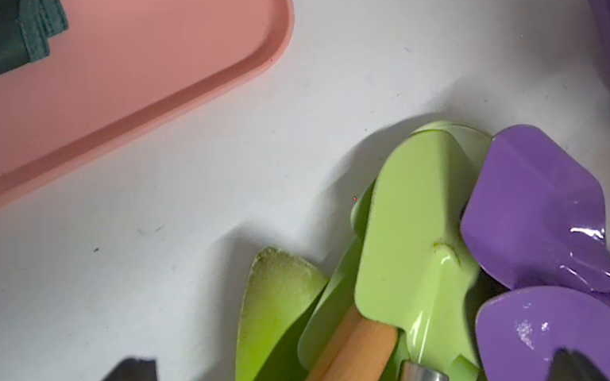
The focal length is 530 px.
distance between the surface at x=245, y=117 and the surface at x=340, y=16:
7 cm
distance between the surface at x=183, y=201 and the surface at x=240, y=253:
3 cm
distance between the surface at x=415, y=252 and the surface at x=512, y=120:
11 cm
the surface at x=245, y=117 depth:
25 cm
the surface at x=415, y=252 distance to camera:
23 cm
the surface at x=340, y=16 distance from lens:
27 cm
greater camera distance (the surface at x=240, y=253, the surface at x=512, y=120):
the surface at x=512, y=120
